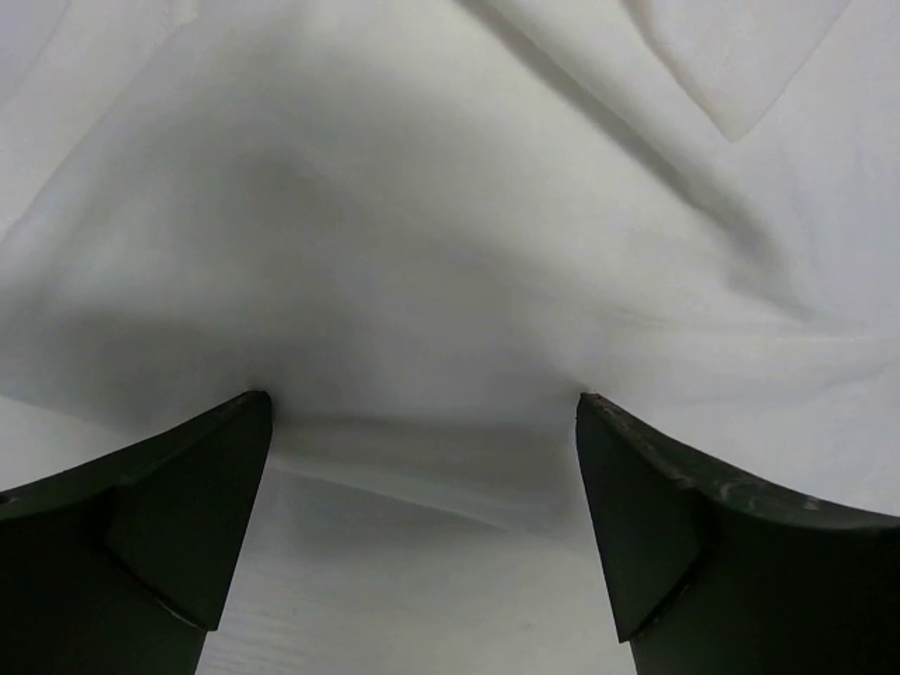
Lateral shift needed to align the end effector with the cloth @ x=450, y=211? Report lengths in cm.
0.8 centimetres to the right
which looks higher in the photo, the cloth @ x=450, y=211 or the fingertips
the cloth @ x=450, y=211
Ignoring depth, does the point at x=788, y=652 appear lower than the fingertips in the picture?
yes
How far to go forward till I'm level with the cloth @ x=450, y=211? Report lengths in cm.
2.8 centimetres
